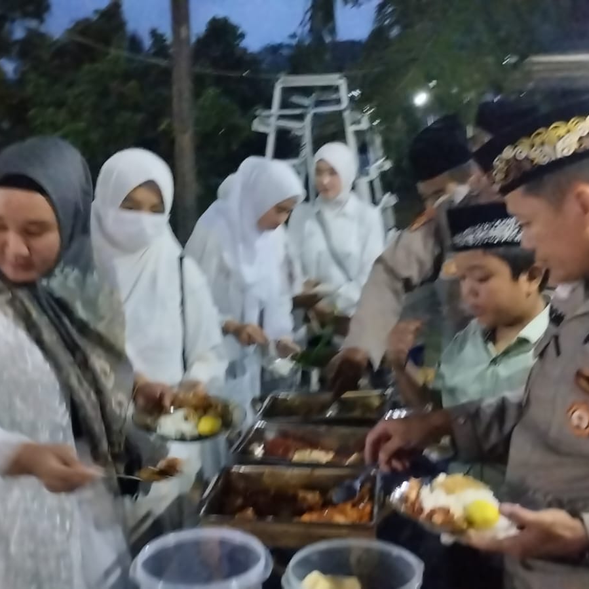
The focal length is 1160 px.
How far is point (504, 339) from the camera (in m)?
2.31
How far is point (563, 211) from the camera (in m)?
1.85
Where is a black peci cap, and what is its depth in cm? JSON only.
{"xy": [551, 141], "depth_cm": 186.7}
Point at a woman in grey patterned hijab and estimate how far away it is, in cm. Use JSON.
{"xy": [22, 395], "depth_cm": 193.1}
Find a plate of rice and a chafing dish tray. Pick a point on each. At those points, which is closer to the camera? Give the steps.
Plate of rice: pixel (452, 506), depth ≈ 191.3 cm
Chafing dish tray: pixel (284, 502), depth ≈ 232.4 cm
Depths: 191.3 < 232.4
Closer to the camera: plate of rice
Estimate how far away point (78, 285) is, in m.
2.05
